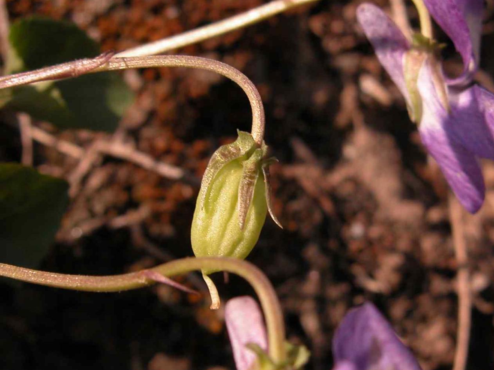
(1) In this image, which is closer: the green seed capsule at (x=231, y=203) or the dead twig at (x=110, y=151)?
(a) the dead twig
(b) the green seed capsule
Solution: (b) the green seed capsule
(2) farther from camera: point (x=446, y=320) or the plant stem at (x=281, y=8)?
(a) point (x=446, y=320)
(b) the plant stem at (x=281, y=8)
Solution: (a) point (x=446, y=320)
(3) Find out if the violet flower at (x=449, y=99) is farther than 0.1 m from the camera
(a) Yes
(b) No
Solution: (b) No
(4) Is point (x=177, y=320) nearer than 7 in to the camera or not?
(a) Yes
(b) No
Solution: (a) Yes
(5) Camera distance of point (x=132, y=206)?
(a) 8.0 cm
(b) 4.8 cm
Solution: (a) 8.0 cm
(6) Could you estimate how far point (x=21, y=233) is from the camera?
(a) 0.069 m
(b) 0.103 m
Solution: (a) 0.069 m
